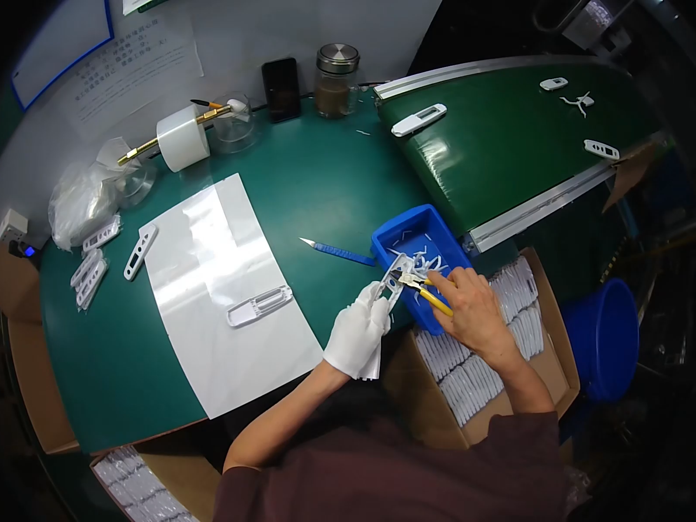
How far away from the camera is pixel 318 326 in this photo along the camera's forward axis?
1.436ft

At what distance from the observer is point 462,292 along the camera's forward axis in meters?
0.318

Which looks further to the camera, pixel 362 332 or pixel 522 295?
pixel 522 295

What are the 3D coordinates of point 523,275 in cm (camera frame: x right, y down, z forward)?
(44.6, 3.3, 57.9)

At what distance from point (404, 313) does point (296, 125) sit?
481 millimetres

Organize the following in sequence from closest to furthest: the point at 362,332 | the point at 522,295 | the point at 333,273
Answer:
the point at 362,332, the point at 333,273, the point at 522,295

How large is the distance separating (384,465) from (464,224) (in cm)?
38.4

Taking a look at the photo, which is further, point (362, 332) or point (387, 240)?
point (387, 240)

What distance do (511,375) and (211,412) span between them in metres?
0.479

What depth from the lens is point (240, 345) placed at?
40.4cm

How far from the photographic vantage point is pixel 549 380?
1.736ft

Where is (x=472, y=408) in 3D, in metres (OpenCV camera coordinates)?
(0.269, 0.326, 0.476)

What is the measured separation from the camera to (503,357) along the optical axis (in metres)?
0.284

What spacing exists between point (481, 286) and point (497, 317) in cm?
4.9

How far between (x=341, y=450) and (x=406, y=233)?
0.389 m

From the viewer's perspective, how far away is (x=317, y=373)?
0.311 meters

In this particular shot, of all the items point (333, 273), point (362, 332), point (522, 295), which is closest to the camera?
point (362, 332)

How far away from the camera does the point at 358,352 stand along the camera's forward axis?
30.8 centimetres

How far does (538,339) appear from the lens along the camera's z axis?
54.2 cm

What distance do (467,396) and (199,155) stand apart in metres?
0.736

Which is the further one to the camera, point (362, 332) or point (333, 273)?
point (333, 273)

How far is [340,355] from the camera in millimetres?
308

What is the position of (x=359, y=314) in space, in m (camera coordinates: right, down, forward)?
(0.013, 0.065, 0.324)
